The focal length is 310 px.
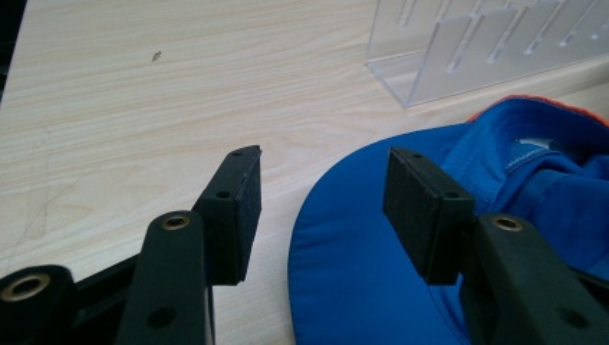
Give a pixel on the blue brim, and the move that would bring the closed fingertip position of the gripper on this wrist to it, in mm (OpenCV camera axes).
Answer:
[345, 245], offset (11, 35, 49)

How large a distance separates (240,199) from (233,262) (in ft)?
0.055

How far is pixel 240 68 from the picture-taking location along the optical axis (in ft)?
0.867

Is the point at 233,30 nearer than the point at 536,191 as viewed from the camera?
No

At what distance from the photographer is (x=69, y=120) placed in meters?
0.217

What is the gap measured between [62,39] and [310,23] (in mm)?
229

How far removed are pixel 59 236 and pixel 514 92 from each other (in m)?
0.339

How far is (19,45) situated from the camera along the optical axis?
0.269 meters

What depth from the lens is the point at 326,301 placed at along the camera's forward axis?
0.148 metres

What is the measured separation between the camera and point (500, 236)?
66mm

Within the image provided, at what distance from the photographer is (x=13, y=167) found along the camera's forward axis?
0.623ft

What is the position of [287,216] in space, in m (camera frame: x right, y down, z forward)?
(-0.010, 0.025, 0.181)

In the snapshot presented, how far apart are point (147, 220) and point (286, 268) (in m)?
0.083

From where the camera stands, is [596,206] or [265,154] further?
[265,154]

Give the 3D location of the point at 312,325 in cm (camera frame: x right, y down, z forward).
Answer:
(0.3, 7.0, 14.2)

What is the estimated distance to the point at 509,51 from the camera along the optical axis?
9.27 inches

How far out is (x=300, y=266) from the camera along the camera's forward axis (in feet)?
0.503

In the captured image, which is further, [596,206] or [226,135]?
[226,135]
